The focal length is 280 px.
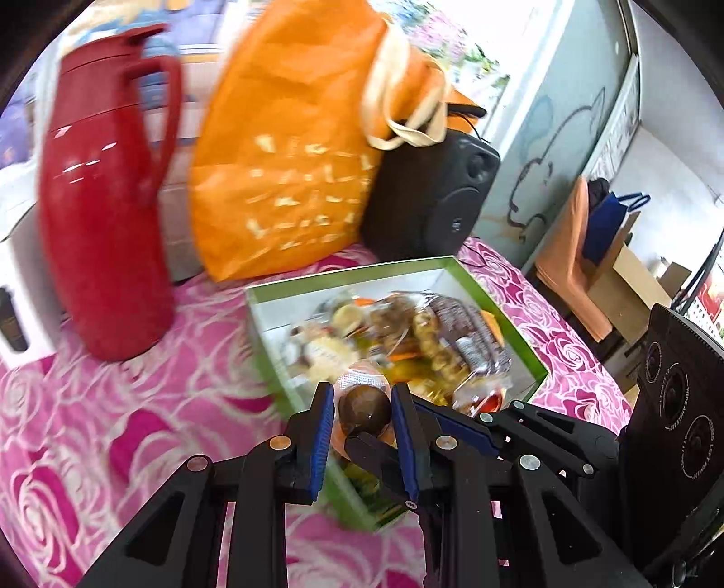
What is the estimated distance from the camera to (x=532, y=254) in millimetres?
1169

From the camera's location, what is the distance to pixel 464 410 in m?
0.203

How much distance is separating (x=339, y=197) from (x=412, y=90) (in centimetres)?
18.0

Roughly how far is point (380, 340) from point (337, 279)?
0.076m

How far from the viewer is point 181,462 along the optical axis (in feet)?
0.536

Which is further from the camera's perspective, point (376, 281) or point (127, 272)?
point (376, 281)

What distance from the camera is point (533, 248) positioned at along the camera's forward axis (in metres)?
1.158

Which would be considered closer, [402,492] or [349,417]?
[402,492]

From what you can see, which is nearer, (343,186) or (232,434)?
(232,434)

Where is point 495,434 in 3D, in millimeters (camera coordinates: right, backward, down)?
(65, -117, 57)

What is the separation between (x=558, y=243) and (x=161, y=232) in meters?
1.186

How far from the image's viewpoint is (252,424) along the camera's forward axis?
0.691ft

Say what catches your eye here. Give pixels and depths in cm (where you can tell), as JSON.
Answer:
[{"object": "snack", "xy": [364, 410], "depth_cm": 12.4}, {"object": "pink rose-patterned cloth", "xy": [136, 407], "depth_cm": 17.3}, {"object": "red jug", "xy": [104, 226]}, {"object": "green box", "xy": [498, 312], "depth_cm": 32.8}, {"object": "black speaker", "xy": [430, 199], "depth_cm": 30.4}, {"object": "orange bag", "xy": [290, 172], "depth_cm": 24.3}]

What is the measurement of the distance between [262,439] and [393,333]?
146 mm

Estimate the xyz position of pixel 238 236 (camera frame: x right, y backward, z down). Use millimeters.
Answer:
(-117, -234, -76)

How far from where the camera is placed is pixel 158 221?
0.628ft

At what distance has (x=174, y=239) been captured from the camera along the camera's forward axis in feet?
0.947

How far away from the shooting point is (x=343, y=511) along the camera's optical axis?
0.535ft
